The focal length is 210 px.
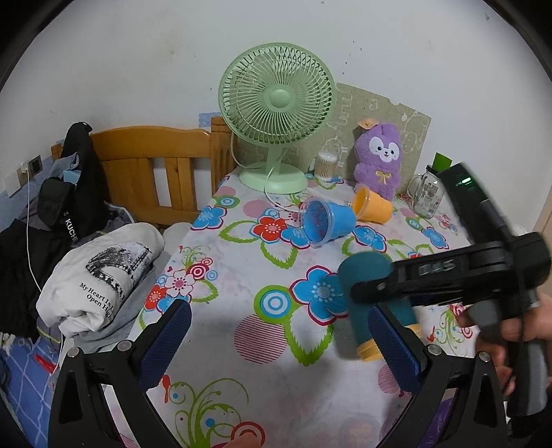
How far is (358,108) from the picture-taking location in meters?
0.478

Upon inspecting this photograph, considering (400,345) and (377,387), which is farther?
(377,387)

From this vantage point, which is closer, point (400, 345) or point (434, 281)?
point (400, 345)

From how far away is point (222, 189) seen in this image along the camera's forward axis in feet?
1.535

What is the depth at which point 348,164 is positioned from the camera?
23.11 inches

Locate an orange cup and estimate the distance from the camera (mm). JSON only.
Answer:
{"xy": [372, 209], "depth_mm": 390}

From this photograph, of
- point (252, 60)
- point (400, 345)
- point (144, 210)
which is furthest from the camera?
point (144, 210)

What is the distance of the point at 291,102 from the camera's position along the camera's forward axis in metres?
0.314

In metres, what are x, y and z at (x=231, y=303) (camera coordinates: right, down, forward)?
(-0.057, 0.076, 0.245)

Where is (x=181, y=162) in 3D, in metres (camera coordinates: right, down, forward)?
(-0.300, -0.243, 0.578)

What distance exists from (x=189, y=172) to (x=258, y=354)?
22.94 inches

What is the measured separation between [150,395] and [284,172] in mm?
526

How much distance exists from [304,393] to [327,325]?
0.089 metres

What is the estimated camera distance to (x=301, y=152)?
1.903 feet

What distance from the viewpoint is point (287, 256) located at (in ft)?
1.055

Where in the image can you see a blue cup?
(326, 225)

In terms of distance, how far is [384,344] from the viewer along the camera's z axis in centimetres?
8.7

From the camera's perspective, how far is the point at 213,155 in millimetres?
553

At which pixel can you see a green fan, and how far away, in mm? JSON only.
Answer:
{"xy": [278, 100], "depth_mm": 309}

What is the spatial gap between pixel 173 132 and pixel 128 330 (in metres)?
0.537
